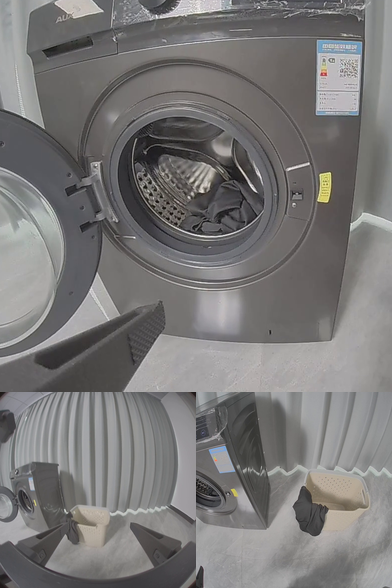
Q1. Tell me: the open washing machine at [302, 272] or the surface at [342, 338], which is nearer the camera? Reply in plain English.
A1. The open washing machine at [302, 272] is the nearer one.

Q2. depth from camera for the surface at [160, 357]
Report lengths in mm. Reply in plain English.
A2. 689 mm, roughly.

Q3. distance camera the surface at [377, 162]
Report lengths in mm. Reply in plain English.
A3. Looks like 891 mm.

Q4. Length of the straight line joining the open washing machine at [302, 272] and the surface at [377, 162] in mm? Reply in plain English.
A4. Around 737 mm.

